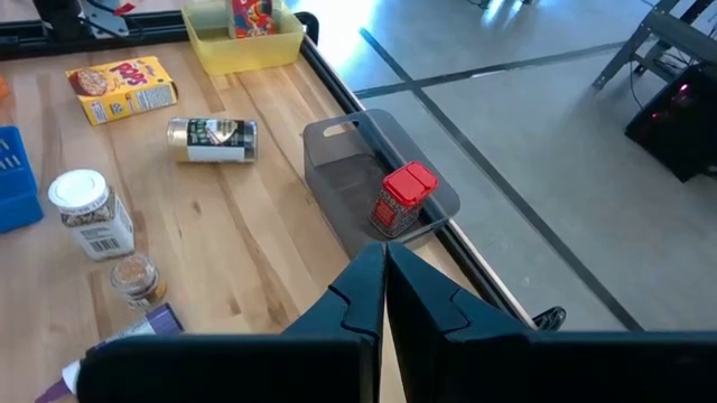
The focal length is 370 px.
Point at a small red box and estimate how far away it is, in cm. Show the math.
Location: (411, 183)
Endpoints: (380, 231), (421, 164)
Span in pixels = sqrt((421 - 380)^2 + (231 - 164)^2) = 79 px
Real span ≈ 10.1 cm
Distance from the camera = focal length * real span / span in pixels = 370 * 10.1 / 79 = 47.3 cm
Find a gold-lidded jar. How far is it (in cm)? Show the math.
Location: (136, 280)
Endpoints: (122, 297), (155, 267)
Span in pixels = sqrt((155 - 122)^2 + (297 - 267)^2) = 45 px
Real span ≈ 4.0 cm
Distance from the camera = focal length * real span / span in pixels = 370 * 4.0 / 45 = 32.9 cm
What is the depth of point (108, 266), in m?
0.40
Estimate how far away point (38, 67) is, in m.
0.56
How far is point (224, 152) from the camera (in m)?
0.48
